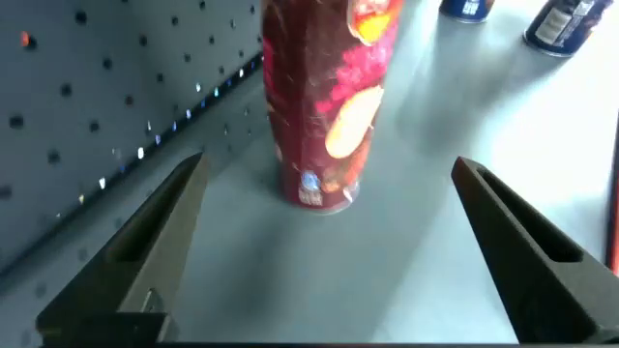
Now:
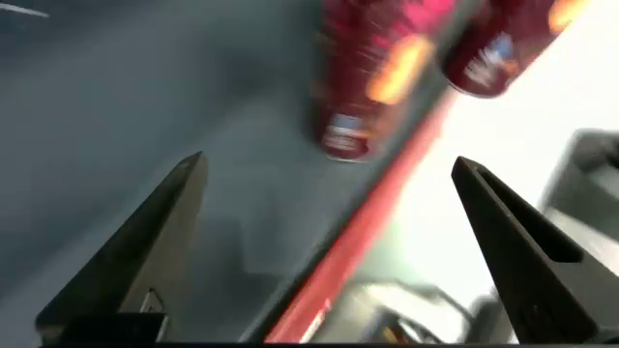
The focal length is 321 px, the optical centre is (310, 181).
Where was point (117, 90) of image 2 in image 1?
[259, 291]
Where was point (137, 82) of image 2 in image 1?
[279, 275]
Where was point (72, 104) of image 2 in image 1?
[213, 322]
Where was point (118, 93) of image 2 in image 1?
[262, 295]
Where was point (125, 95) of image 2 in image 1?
[270, 297]
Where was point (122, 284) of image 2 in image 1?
on the gripper
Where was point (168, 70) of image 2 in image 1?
[308, 249]
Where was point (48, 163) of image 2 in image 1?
out of view
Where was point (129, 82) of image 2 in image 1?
[269, 276]
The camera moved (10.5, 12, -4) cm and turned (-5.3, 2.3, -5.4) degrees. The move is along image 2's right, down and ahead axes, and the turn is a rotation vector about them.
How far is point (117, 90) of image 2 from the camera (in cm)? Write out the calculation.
In image 1: (259, 291)
Lens distortion: small
Without the rotation = (259, 291) rotated by (5.3, -2.3, 5.4) degrees = (239, 254)
Parallax in y = 254 - 90 = 164 px
Pixels from centre = 254 - 181 = 73 px
Depth = (focal length * move down - pixels from centre * move ahead) / parallax = (321 * 12 - 73 * (-4)) / 164 = (3852 - (-292)) / 164 = 4144 / 164 = 25.3 cm
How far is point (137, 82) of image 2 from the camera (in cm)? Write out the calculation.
In image 1: (279, 275)
Lens distortion: small
Without the rotation = (279, 275) rotated by (5.3, -2.3, 5.4) degrees = (260, 240)
Parallax in y = 240 - 82 = 158 px
Pixels from centre = 240 - 181 = 59 px
Depth = (focal length * move down - pixels from centre * move ahead) / parallax = (321 * 12 - 59 * (-4)) / 158 = (3852 - (-236)) / 158 = 4088 / 158 = 25.9 cm
